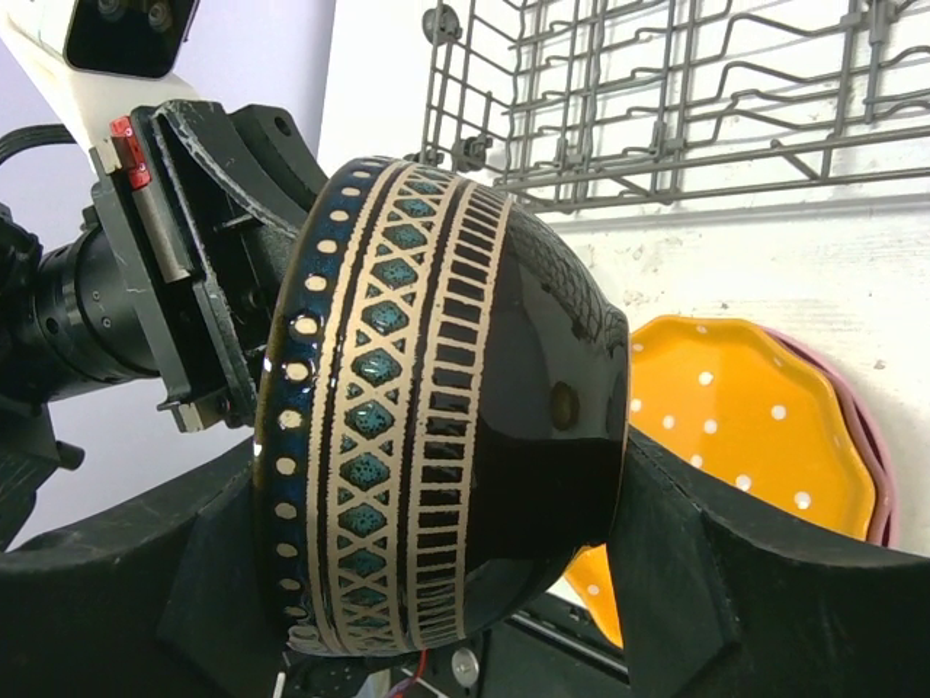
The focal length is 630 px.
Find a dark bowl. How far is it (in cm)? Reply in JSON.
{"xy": [439, 429], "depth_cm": 9.9}
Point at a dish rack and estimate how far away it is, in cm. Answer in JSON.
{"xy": [611, 102], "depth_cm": 47.7}
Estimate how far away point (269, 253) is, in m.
0.195
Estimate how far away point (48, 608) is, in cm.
5.1
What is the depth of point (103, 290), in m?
0.206
